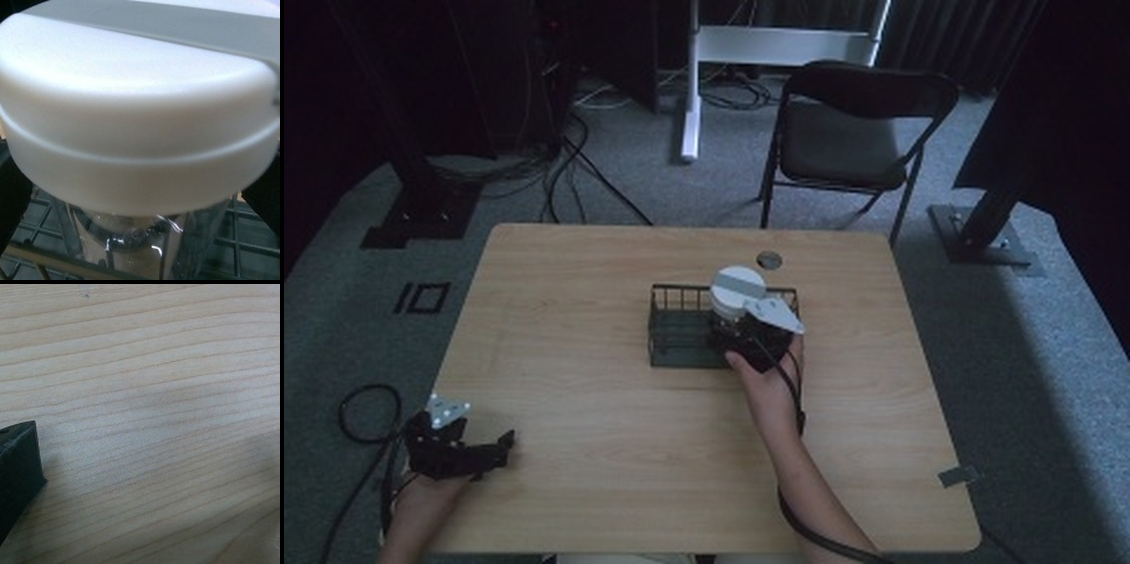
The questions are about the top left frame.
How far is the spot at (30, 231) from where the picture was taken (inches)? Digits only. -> 7.5
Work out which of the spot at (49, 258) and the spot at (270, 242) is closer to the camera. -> spot at (49, 258)
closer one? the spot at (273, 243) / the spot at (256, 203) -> spot at (256, 203)
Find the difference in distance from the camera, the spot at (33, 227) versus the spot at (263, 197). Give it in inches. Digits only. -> 4.1
